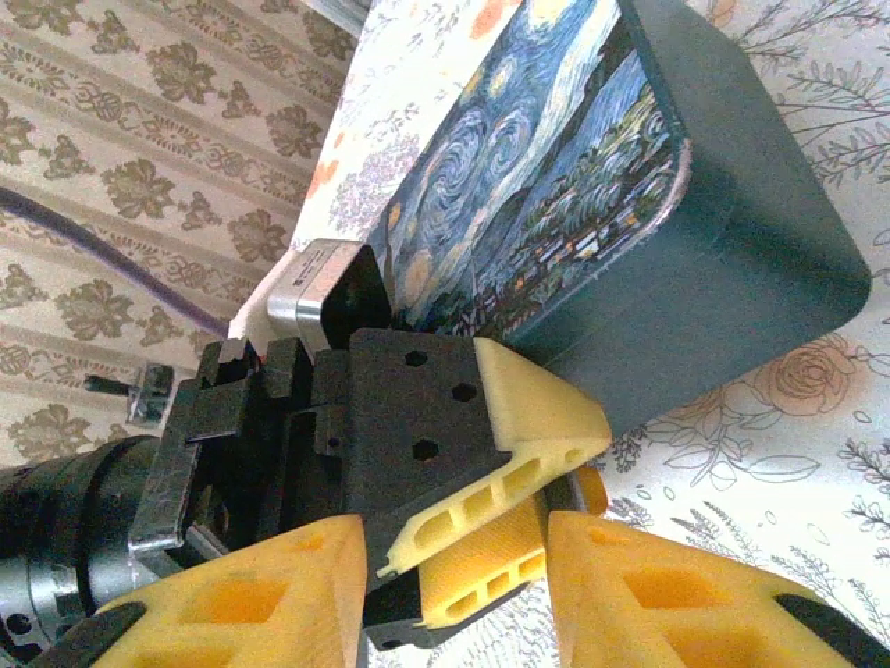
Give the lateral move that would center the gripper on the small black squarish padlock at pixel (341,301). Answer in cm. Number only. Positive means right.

-3.7

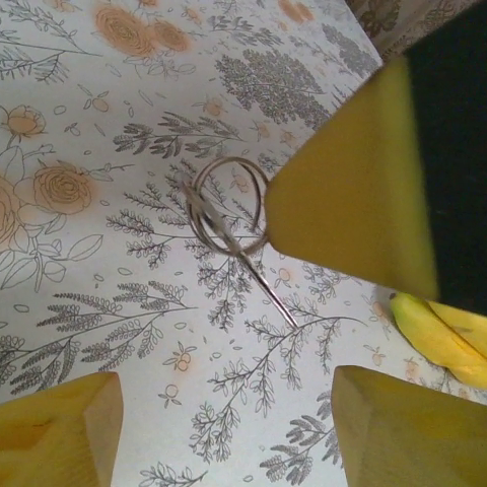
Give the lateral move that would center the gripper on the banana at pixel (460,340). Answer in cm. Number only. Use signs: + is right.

16.9

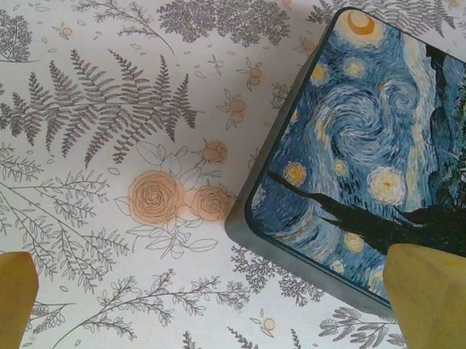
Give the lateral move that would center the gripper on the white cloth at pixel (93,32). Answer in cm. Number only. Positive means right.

-9.6

